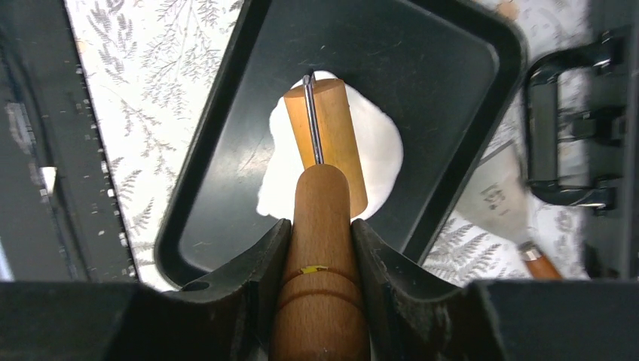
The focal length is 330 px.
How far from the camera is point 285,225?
0.130 metres

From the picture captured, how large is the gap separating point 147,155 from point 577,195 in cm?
40.0

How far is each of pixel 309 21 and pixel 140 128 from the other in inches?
7.26

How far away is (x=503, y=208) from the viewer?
32.3cm

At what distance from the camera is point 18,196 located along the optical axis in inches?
12.21

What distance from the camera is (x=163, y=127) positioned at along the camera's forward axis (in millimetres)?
304

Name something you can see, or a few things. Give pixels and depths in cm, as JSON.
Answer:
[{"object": "dough", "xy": [380, 144], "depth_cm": 29.8}, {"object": "rolling pin", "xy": [332, 135], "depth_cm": 20.2}]

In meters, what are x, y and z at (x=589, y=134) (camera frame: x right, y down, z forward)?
(0.237, -0.044, 0.285)

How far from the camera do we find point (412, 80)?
0.300 meters

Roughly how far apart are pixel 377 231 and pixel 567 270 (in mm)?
212

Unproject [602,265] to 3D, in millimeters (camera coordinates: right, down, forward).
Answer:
(269, 79, 310)

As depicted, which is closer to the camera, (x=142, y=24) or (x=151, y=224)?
(x=142, y=24)

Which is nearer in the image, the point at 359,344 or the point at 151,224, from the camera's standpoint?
the point at 359,344

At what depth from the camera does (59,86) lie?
29.3 centimetres

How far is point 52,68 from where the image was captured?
29.0 centimetres

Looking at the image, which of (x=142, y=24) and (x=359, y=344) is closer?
(x=359, y=344)

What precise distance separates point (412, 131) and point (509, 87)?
0.090m

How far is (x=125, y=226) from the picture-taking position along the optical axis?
32.2 cm
